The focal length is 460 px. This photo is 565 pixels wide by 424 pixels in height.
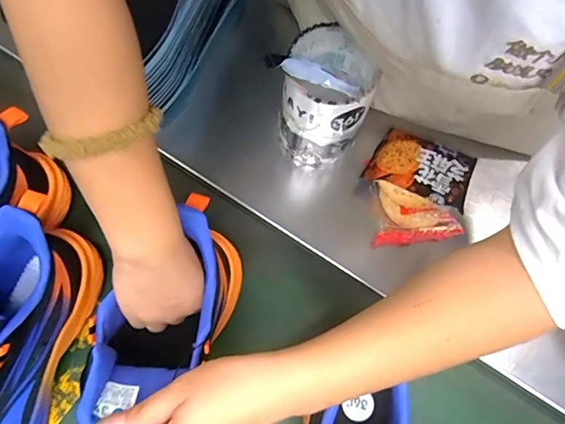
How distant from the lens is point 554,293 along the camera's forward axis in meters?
0.260

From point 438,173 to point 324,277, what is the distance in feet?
0.499

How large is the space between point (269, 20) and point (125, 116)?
0.371 m

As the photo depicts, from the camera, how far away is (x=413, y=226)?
451 millimetres

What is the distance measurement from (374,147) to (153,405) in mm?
347

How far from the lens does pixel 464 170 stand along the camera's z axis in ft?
1.490

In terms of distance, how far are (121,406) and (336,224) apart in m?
0.370

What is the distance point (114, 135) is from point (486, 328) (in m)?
0.240

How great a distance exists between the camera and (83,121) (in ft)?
0.827

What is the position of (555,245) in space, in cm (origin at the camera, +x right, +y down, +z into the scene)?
(15.5, 1.9, 26.0)

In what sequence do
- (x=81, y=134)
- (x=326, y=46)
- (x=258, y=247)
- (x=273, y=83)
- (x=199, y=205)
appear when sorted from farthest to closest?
(x=273, y=83)
(x=258, y=247)
(x=326, y=46)
(x=199, y=205)
(x=81, y=134)

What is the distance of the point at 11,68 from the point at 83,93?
399 millimetres

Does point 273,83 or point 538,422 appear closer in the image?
point 538,422

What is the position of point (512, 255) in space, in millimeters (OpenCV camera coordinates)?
(138, 26, 275)

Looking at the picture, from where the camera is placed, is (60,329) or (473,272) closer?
(473,272)

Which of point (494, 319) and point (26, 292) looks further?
point (26, 292)

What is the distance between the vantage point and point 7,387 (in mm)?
361

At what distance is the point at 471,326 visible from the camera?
0.266 m

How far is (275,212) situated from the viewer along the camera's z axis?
61.4cm

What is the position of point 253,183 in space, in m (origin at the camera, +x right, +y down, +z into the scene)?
(-0.038, -0.037, 0.604)

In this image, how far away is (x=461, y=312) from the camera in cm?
26.7

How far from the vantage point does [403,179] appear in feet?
1.452

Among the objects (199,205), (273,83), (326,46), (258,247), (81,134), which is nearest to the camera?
(81,134)
